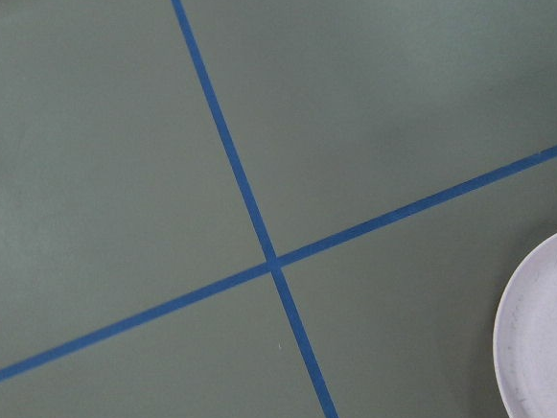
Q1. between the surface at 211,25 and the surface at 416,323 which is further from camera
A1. the surface at 211,25

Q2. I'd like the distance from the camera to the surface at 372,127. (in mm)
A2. 436 millimetres

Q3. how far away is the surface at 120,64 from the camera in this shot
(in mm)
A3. 472 millimetres

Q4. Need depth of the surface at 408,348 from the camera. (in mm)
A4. 384 millimetres

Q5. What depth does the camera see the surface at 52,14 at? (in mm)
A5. 494 millimetres

